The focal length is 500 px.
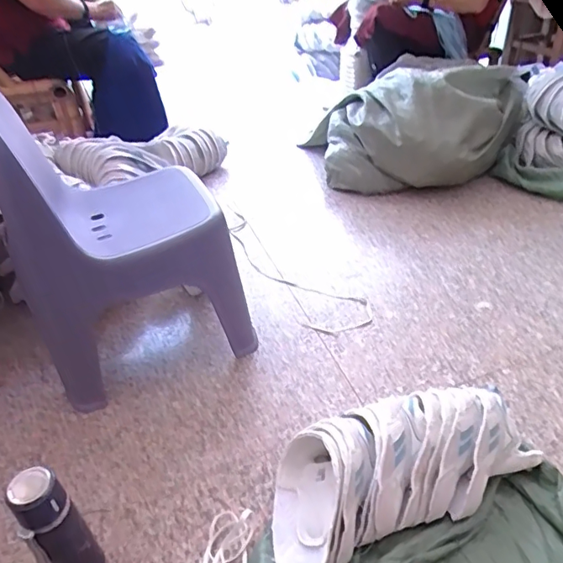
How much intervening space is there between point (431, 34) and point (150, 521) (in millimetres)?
2095

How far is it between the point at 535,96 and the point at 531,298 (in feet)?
2.59

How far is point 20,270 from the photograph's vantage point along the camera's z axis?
3.666 feet

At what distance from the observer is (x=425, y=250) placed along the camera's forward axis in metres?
1.41

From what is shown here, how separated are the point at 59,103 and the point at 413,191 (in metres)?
1.19

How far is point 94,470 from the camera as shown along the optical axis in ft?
2.89

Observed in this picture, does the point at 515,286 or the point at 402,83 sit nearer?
the point at 515,286

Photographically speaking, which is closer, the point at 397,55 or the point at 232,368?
the point at 232,368

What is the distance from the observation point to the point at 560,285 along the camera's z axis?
1.26 m

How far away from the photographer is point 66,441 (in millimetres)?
932

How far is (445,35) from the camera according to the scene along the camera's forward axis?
6.947ft

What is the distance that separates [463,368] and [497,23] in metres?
1.95

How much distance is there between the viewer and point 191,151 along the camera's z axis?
1.75 metres

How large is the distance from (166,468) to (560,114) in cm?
155.7

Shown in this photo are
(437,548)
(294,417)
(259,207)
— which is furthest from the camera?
(259,207)

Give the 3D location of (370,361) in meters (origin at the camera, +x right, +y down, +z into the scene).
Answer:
(0.192, 0.174, 1.083)

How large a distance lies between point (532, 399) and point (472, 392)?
0.23m

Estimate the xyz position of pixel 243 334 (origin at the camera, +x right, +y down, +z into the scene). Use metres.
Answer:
(-0.086, 0.120, 1.126)

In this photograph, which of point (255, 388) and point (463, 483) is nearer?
point (463, 483)

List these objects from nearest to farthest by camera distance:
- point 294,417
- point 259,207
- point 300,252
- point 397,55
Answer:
point 294,417 → point 300,252 → point 259,207 → point 397,55

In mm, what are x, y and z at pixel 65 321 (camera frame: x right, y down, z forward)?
(-529, 98, 1226)

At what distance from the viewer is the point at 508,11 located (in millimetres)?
2283

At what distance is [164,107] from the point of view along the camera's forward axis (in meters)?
2.31
